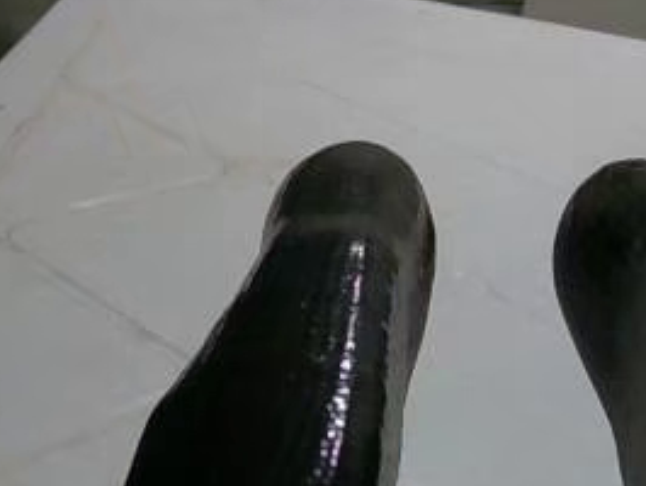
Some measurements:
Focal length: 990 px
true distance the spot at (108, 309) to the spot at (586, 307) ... 239 millimetres
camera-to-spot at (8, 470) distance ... 250 millimetres
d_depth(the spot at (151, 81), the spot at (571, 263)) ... 410 millimetres
